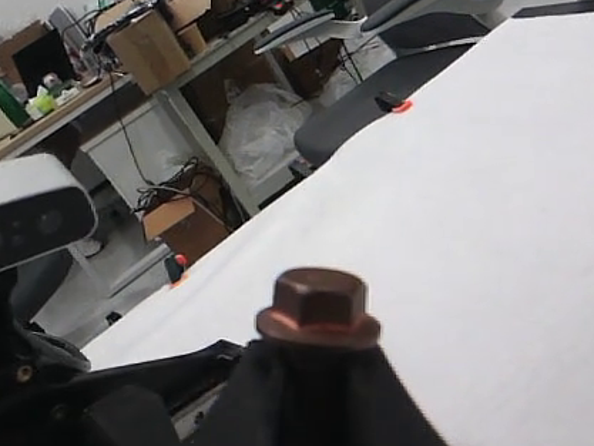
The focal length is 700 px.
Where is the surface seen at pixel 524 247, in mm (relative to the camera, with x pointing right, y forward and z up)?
(138, 418, -15)

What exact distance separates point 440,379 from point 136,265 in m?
2.386

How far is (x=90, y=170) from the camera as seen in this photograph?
9.912 ft

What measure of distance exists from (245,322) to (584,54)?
0.361m

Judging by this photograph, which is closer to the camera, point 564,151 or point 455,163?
point 564,151

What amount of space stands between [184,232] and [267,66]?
28.61 inches

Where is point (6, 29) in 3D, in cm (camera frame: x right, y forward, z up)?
(-132.2, 322.4, 88.3)

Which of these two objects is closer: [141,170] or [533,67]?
[533,67]

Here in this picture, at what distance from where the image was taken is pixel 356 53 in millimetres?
2348

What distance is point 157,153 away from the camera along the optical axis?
2.501 meters

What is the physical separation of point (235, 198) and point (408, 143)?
1700 millimetres

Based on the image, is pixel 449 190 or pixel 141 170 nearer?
pixel 449 190

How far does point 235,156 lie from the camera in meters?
2.347

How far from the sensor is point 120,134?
2.505m

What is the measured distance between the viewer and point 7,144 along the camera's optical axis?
244.1cm

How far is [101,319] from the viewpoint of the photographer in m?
2.472

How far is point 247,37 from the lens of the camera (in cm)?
211.3
